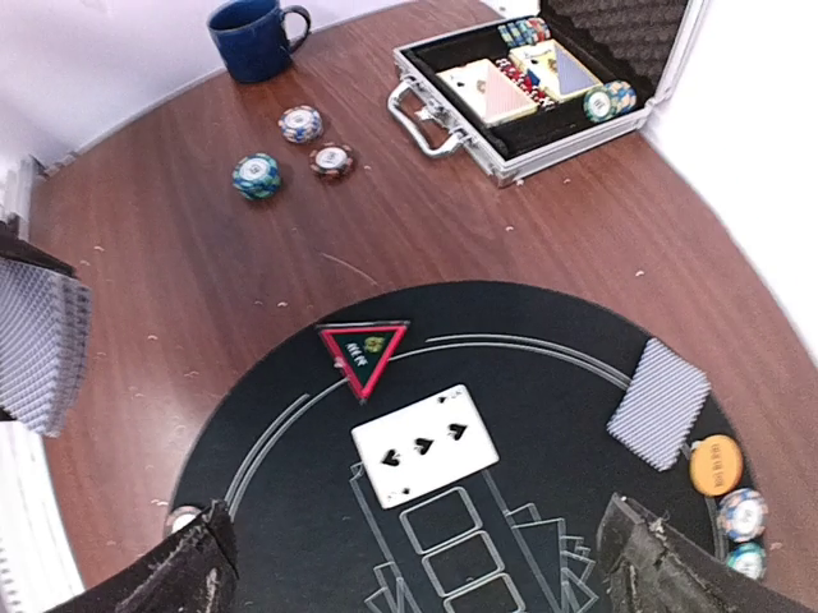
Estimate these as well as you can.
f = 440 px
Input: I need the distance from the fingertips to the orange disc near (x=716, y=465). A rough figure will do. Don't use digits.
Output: thirty-one centimetres
